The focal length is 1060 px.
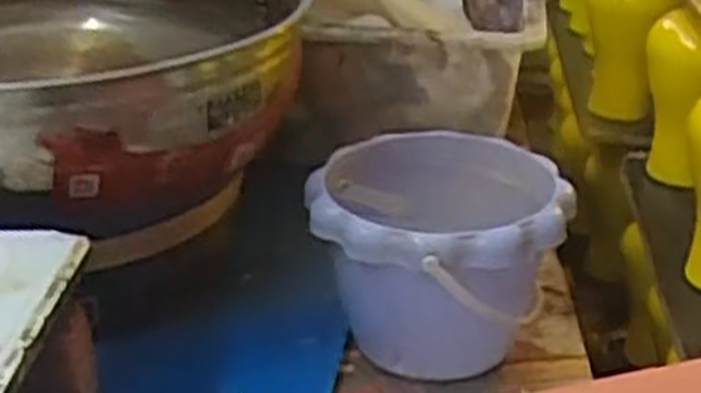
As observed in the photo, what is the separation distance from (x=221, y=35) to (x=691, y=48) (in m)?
0.46

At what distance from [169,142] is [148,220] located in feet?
0.20

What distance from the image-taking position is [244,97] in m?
0.60

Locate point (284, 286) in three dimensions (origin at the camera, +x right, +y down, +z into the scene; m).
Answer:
(-0.044, 0.061, 0.719)

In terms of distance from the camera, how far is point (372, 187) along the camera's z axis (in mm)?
682

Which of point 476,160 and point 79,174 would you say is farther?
point 476,160

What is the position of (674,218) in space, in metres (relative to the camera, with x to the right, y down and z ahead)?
(0.343, 0.024, 1.098)

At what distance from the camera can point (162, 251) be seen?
662 mm

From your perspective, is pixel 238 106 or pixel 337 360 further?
pixel 337 360

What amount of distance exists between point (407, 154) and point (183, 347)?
188 millimetres

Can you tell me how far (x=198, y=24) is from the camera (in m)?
0.82

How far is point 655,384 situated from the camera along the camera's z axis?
1.216 ft

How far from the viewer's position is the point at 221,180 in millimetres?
645

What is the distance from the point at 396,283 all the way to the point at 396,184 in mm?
115

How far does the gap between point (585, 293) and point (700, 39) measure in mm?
467

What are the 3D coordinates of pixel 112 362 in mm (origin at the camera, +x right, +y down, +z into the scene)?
(-146, 102, 660)

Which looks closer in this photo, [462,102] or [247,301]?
[247,301]

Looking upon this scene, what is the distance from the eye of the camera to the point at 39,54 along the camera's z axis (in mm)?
694

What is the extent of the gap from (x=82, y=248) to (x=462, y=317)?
0.22 meters

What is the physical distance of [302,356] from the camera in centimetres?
67.7

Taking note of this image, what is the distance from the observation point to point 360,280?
60.0 cm

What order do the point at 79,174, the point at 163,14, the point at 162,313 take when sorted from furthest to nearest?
1. the point at 163,14
2. the point at 162,313
3. the point at 79,174

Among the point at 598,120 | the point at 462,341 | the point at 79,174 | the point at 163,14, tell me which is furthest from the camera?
the point at 598,120
